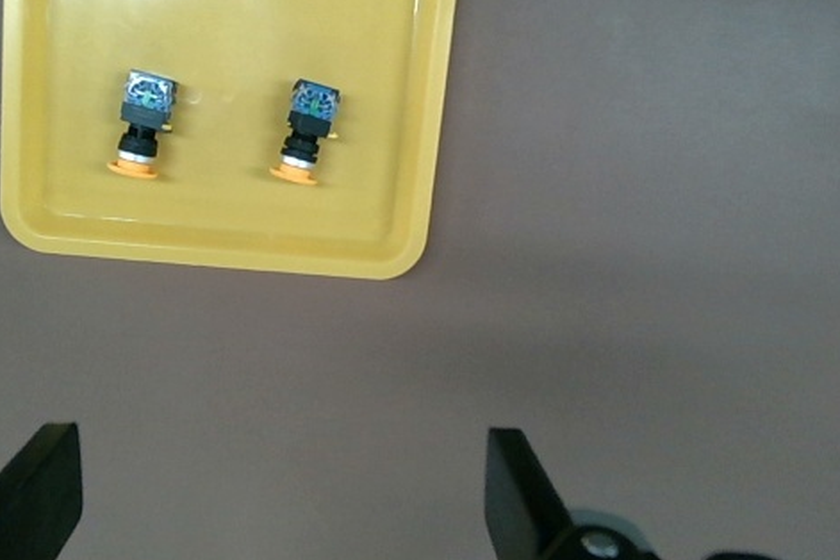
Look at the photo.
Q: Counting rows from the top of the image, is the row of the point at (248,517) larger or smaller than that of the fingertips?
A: Larger.
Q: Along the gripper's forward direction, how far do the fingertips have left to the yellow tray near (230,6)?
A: 0.401 metres.
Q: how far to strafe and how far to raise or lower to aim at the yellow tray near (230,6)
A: Left: 0.068 metres and up: 0.161 metres.
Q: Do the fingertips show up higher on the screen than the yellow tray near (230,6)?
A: No.
